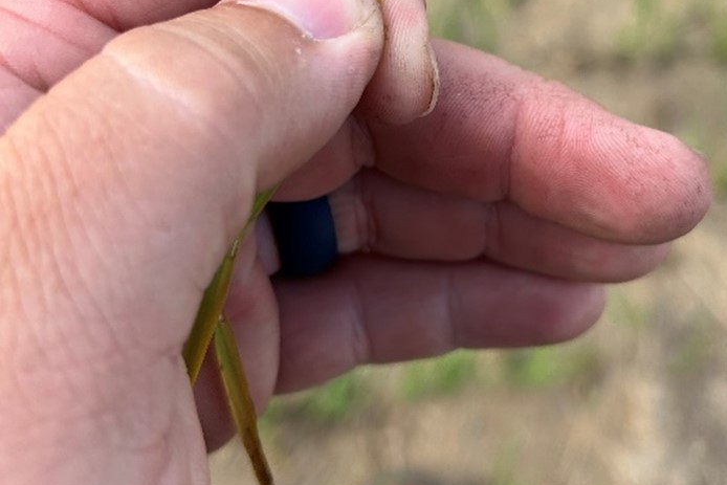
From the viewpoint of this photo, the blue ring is 30.3 centimeters away.
